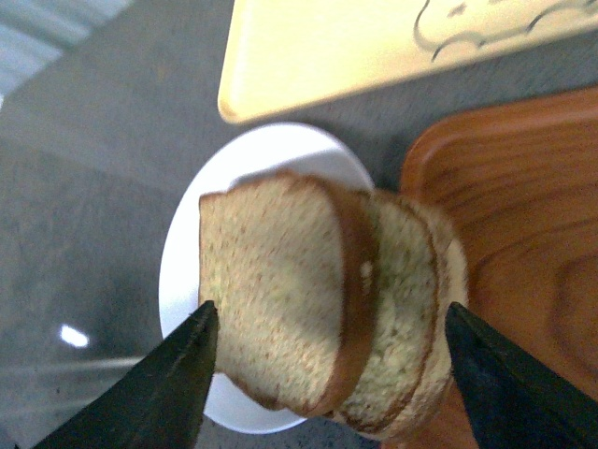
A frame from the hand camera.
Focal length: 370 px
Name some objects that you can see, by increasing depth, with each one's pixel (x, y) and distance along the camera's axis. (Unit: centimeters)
- bread slice: [405, 377], 14.5 cm
- bread slice: [287, 259], 17.7 cm
- brown wooden tray: [518, 182], 19.0 cm
- white plate: [302, 148], 24.1 cm
- beige tray: [284, 55], 33.2 cm

